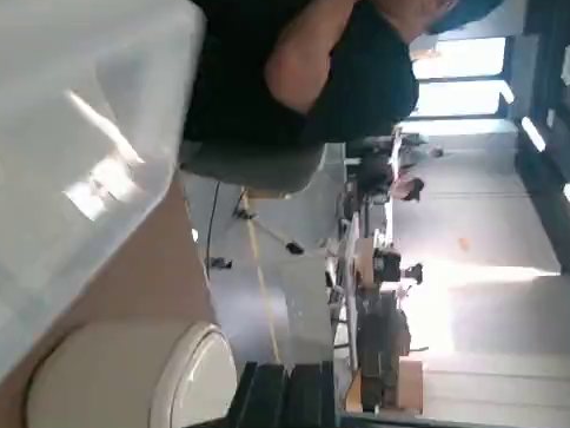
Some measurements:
what depth is the spot at [345, 61] at
Give it in centimetres.
Answer: 72.9 centimeters
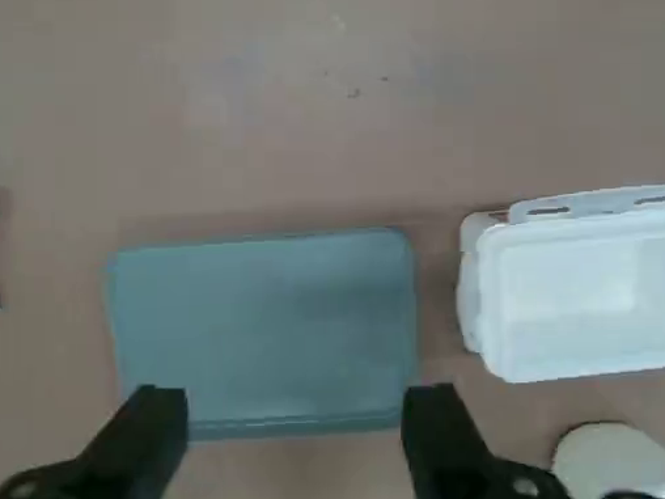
what depth is the spot at [303, 283] at
Give it in centimetres.
Answer: 58.1 centimeters
